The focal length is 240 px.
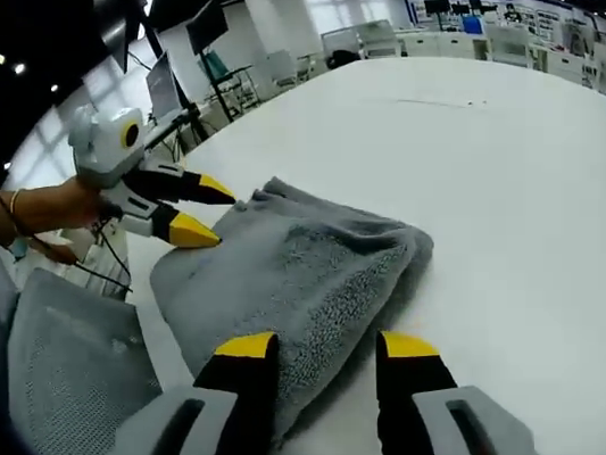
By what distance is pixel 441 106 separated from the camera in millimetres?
343

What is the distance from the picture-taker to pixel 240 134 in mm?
591

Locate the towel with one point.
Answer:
(296, 253)

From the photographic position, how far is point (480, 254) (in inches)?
5.94

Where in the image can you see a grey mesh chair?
[68, 372]

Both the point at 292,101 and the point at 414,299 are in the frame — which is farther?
the point at 292,101

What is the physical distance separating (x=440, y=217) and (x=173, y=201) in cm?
28.1

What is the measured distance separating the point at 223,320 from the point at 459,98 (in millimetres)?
520

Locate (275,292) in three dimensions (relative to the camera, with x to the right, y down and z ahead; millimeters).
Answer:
(-17, 41, 146)

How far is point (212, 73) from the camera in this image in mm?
1516

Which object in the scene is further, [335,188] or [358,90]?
[358,90]

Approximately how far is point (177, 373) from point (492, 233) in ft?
1.002

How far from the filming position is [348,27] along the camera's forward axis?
84.56 inches

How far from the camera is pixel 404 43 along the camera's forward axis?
197.5cm

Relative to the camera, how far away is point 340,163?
12.17 inches

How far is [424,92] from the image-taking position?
41.2 centimetres

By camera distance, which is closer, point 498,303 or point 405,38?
point 498,303

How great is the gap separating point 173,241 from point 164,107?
0.815 metres

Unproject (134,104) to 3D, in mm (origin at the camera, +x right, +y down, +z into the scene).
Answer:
(-2992, -2140, 3038)
